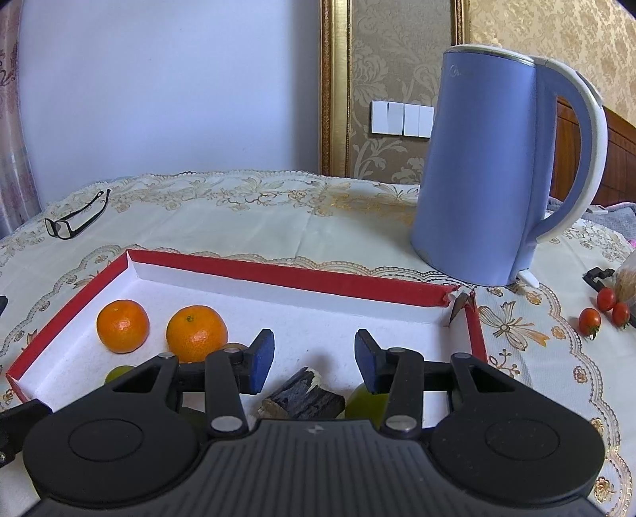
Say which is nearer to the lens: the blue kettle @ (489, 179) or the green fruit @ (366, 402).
green fruit
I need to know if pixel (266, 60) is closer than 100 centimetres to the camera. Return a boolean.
true
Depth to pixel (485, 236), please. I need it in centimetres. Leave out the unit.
24.4
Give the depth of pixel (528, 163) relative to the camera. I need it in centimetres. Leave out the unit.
19.9
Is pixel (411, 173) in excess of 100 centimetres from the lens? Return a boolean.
false
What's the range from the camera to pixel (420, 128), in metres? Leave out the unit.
0.697
